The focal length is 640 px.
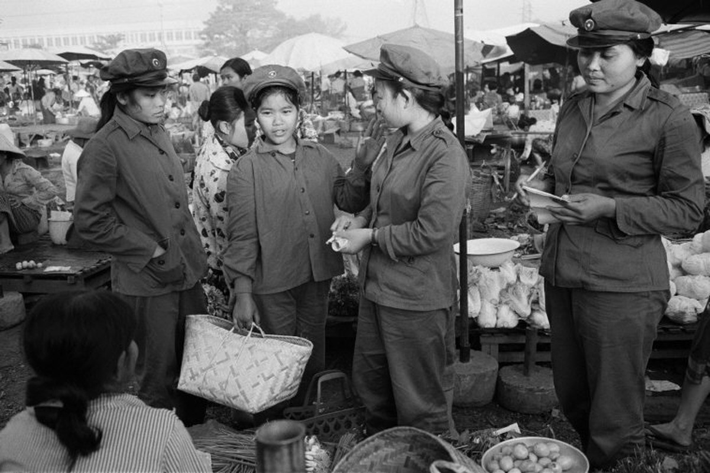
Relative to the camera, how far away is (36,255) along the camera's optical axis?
5871mm

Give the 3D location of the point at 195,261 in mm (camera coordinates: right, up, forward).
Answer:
(-766, -121, 3047)

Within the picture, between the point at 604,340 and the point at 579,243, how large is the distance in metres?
0.39

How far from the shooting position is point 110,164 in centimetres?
269

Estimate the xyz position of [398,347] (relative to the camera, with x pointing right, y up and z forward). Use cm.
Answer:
(18, -46, 261)

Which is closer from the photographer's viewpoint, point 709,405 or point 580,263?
point 580,263

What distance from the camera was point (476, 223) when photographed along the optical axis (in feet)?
25.4

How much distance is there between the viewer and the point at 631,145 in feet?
7.66

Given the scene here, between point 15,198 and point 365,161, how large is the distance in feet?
15.1

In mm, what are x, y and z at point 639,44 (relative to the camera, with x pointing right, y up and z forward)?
(1043, 704, 2330)

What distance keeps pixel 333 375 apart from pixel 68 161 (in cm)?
396

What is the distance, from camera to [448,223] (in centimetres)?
244

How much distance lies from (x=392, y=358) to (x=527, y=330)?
4.83 feet

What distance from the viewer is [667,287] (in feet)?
8.11

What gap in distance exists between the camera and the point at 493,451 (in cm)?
242

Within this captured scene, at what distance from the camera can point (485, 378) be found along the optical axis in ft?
12.2

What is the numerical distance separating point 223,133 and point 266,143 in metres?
0.78

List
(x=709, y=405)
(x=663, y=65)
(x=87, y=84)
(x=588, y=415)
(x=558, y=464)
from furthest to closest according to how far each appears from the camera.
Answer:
1. (x=87, y=84)
2. (x=663, y=65)
3. (x=709, y=405)
4. (x=588, y=415)
5. (x=558, y=464)

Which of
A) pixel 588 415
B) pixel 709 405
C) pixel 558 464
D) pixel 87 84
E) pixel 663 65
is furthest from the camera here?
pixel 87 84

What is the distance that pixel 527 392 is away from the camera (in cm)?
364

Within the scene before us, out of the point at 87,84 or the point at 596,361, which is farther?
the point at 87,84

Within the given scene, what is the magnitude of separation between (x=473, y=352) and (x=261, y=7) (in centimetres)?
6584

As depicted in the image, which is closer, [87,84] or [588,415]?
[588,415]
